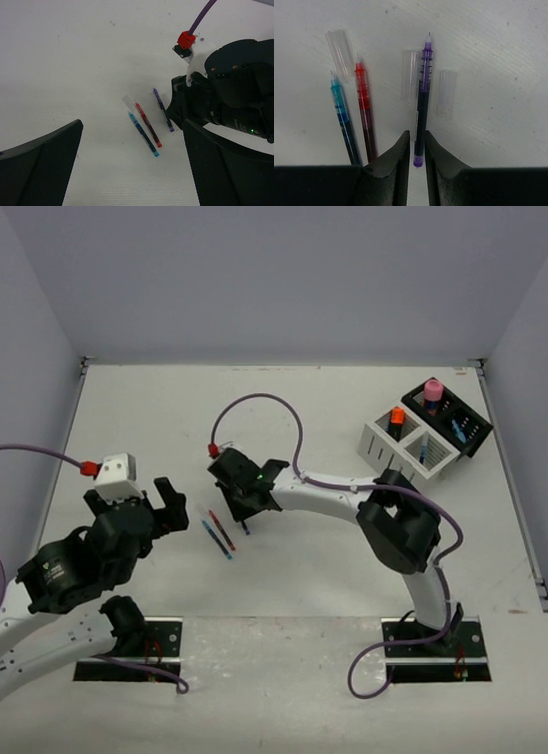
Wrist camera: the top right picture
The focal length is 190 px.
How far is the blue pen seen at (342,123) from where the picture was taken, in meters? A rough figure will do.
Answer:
0.18
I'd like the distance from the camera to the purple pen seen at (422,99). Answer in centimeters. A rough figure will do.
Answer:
16
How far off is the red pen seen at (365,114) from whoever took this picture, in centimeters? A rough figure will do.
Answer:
17
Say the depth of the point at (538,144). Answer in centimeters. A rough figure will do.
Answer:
16
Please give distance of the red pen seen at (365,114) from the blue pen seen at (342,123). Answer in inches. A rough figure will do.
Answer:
1
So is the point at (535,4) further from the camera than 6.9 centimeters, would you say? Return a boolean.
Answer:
true
